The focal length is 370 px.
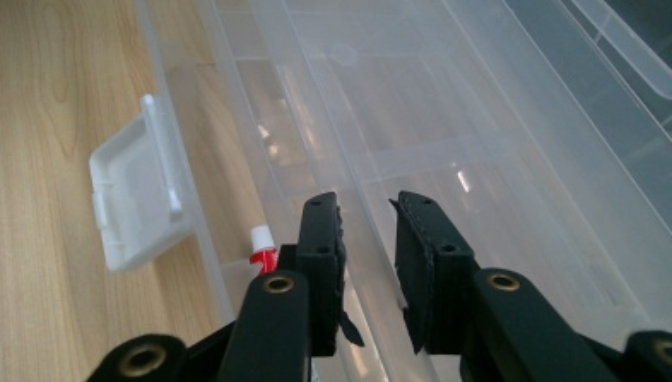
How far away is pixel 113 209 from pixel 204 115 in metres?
0.132

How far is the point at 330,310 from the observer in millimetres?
78

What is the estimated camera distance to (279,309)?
6.4 centimetres

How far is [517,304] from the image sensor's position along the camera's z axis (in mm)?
62

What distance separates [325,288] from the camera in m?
0.077

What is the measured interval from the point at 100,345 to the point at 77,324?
0.055 feet

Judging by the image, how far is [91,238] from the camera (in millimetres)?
223

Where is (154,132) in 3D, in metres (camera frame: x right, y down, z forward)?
(-0.080, -0.026, 0.163)

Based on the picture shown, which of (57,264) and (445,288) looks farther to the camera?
(57,264)

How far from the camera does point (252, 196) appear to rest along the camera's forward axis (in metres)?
0.273

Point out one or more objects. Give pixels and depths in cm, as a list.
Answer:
- white latch (135, 197): 18.1 cm

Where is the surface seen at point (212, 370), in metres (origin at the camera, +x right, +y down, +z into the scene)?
(-0.022, 0.032, 0.065)

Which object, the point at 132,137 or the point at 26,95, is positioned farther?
the point at 26,95

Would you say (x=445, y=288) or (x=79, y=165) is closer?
(x=445, y=288)

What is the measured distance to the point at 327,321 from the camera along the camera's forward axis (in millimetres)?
78

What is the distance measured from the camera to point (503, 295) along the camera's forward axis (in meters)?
0.064

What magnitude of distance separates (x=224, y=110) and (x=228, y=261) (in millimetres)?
129

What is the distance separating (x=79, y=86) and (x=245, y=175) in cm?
13.8
